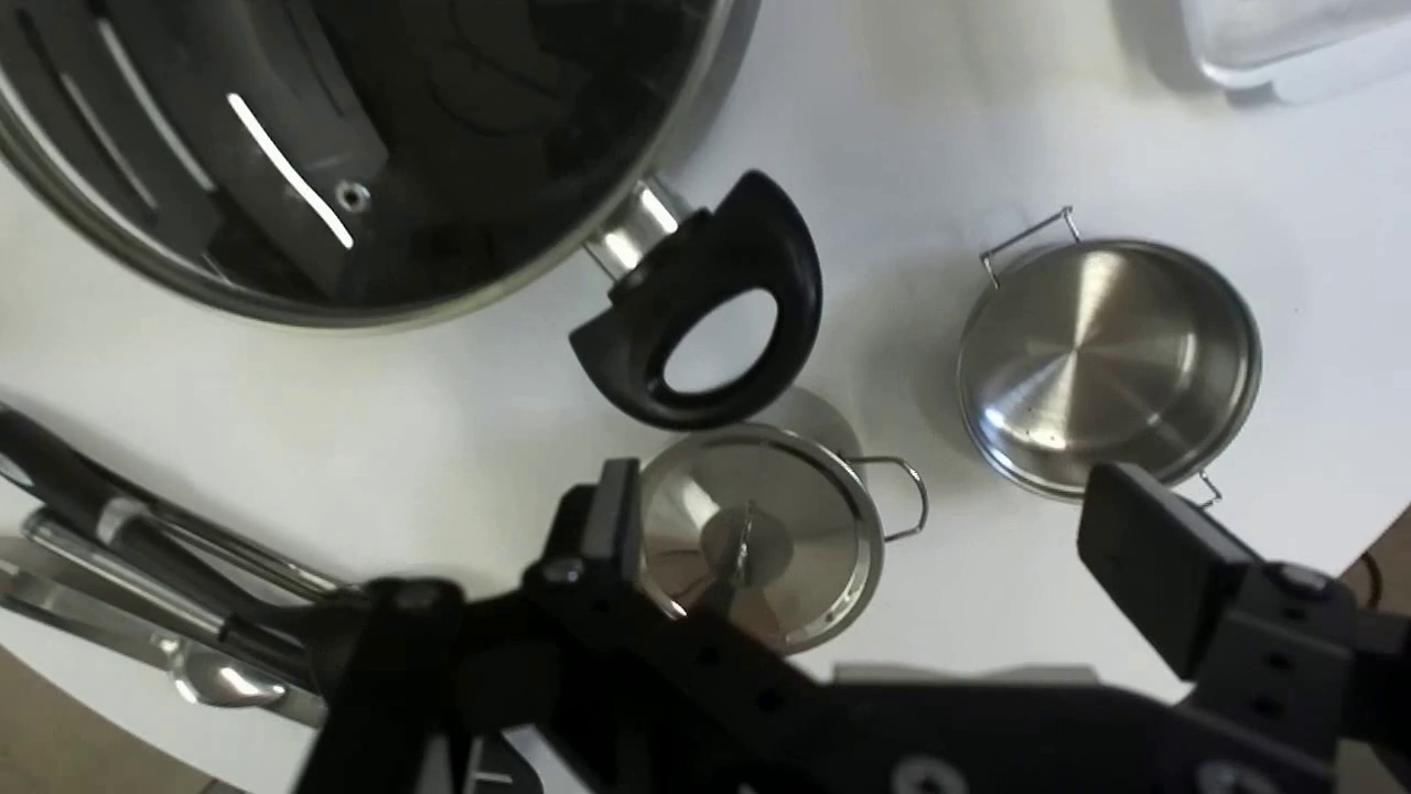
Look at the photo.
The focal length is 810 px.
When the thin loop handle near x=1065, y=213 is dragged toward the photo's centre, which side of it trails, right or left? -> right
Which of the lid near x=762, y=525 or the thin loop handle near x=1065, y=213 has the larger y coordinate if y increases downward in the image? -> the lid
Which is horizontally closer to the left edge of the image, the black side handle near x=736, y=249 or the thin loop handle near x=1065, y=213? -> the black side handle
